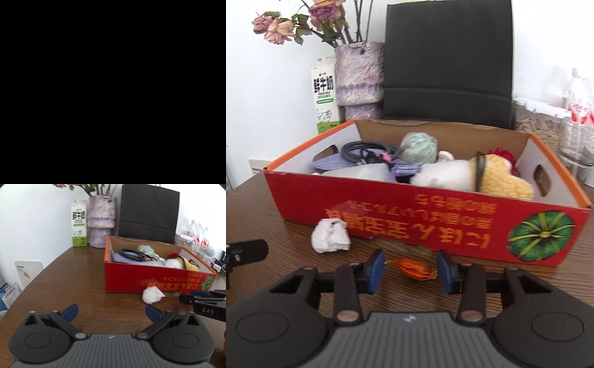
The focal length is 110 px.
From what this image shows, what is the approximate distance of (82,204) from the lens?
37.7 centimetres

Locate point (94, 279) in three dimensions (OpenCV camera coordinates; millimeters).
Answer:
(-45, 2, 262)

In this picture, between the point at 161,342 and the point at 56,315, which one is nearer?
the point at 161,342

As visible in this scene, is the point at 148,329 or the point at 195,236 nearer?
the point at 148,329

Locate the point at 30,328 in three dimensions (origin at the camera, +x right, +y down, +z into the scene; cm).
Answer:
(-5.9, 3.6, 5.3)

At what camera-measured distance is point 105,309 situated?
18.6 centimetres

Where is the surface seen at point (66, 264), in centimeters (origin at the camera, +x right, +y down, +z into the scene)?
(-15.0, -4.7, 32.4)

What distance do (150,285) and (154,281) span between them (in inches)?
0.53

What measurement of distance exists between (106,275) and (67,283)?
11.2cm

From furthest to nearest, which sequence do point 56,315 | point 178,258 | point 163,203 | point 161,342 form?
point 163,203 > point 178,258 > point 56,315 > point 161,342

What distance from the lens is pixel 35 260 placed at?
26.40 inches

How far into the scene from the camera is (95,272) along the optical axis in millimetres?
288

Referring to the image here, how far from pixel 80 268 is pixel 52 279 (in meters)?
0.09

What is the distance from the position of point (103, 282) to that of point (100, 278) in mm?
19

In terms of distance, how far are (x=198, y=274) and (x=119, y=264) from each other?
198 mm

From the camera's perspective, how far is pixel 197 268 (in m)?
0.24

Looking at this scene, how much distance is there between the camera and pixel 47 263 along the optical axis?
675 mm

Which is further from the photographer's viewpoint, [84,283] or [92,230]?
[92,230]

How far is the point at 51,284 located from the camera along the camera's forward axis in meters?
0.23

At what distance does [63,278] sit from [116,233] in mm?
330

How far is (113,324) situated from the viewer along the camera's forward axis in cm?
16.0

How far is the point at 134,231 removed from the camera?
40.7 cm

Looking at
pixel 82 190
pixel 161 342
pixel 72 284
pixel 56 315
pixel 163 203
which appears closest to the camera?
pixel 161 342
